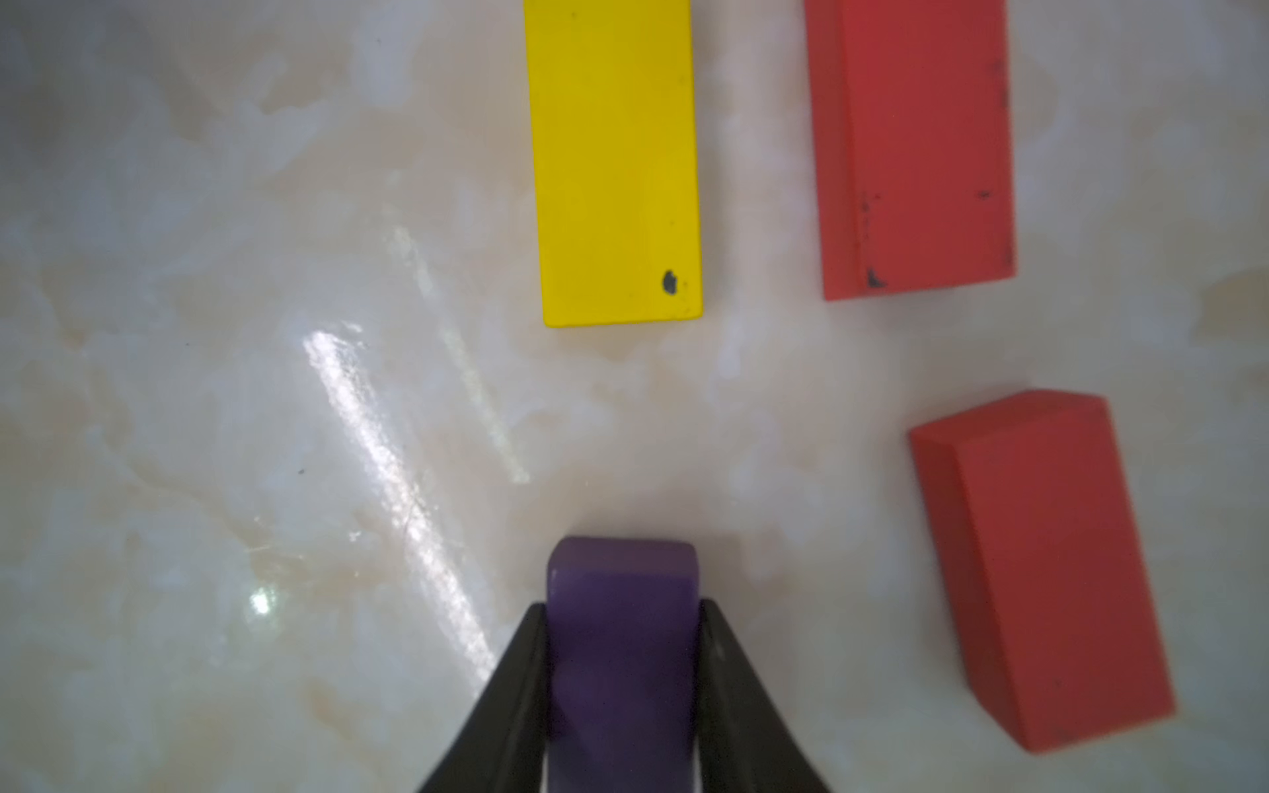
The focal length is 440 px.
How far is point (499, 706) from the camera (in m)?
0.071
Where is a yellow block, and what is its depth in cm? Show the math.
Position in the image: (610, 51)
Endpoints: (535, 163), (695, 154)
Span in the image = √((695 - 535)² + (163 - 154)²) = 160 px
Physical span ≈ 2.9 cm
Distance = focal length × physical span / span in the image = 440 × 2.9 / 160 = 8.0 cm
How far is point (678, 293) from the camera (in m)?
0.083
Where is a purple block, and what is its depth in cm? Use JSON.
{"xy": [623, 587], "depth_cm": 8.3}
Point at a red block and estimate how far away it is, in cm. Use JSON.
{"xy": [1020, 472], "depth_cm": 8.4}
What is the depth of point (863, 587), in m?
0.100
